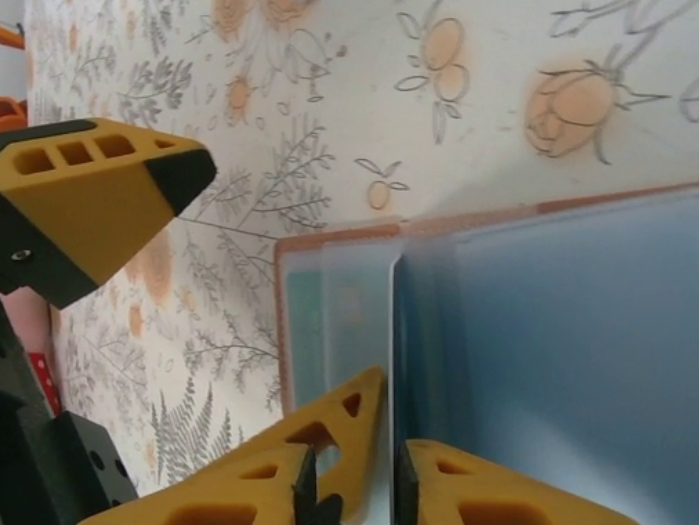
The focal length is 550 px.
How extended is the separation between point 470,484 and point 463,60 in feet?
0.312

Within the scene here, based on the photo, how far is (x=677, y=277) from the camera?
0.094 m

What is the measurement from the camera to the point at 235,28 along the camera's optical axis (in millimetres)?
211

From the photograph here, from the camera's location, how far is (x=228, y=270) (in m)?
0.229

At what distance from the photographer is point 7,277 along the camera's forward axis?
0.558 ft

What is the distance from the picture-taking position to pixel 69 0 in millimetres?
400

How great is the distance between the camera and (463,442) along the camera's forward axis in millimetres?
130

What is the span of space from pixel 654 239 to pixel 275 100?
0.443ft

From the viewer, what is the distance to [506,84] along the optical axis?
0.390 ft

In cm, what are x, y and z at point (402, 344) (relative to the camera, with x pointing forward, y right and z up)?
(14.4, 1.4, -2.2)

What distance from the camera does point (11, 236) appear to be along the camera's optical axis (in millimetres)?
161

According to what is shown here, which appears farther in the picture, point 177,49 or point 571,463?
point 177,49

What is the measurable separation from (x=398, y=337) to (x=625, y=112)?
0.074m

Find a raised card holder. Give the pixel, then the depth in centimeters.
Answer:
[573, 355], 10.7 centimeters

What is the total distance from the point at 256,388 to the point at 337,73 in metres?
0.123

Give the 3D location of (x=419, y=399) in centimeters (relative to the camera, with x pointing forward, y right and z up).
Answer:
(14.0, 1.8, -3.6)

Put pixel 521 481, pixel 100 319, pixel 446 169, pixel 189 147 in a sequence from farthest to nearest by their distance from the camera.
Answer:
pixel 100 319
pixel 189 147
pixel 446 169
pixel 521 481

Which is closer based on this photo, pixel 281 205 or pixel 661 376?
pixel 661 376
